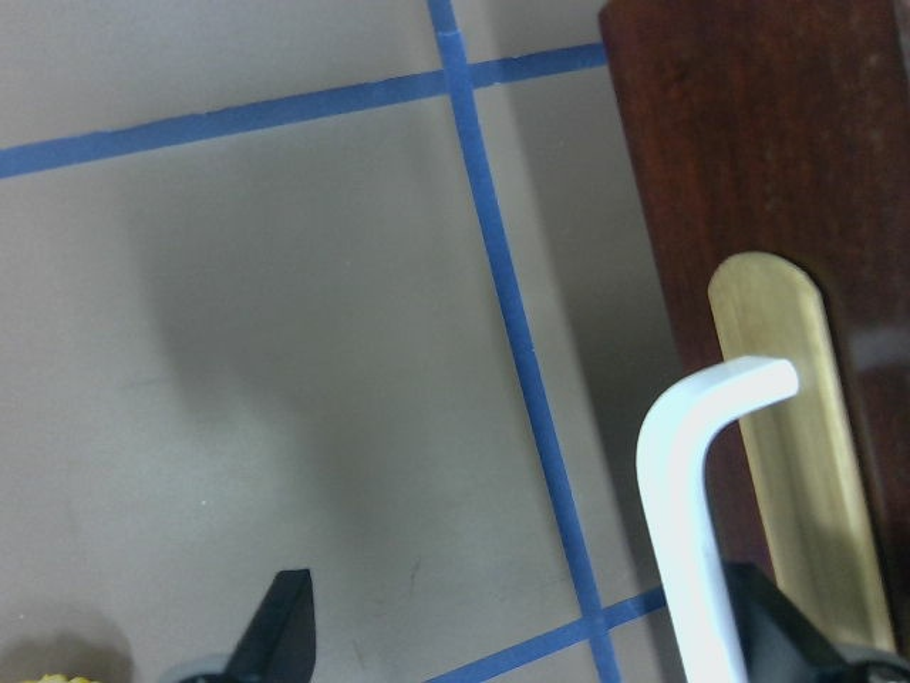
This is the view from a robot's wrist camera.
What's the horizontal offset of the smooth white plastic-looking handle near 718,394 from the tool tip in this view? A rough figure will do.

right 4cm

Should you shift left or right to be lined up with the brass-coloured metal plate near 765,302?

right

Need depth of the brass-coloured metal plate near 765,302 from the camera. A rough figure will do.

roughly 14cm

